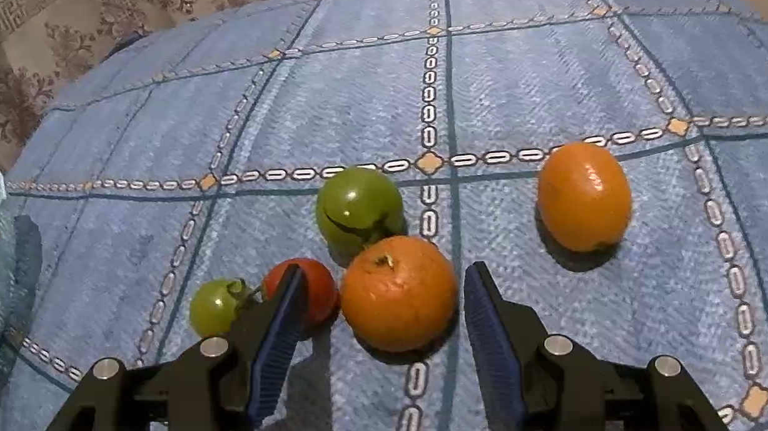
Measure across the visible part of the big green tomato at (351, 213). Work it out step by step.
Actual span ≈ 3.3 cm
Edges: (319, 232), (397, 188)
Span in the image = √((397 − 319)² + (232 − 188)²) = 90 px
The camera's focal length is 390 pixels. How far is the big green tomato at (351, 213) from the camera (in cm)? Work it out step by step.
Depth = focal length × actual span ÷ span in the image = 390 × 3.3 ÷ 90 = 14.3 cm
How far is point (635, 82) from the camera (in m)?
0.17
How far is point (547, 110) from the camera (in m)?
0.18
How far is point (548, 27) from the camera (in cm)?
23.2
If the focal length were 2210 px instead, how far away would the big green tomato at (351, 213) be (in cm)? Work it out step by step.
Depth = focal length × actual span ÷ span in the image = 2210 × 3.3 ÷ 90 = 81.0 cm
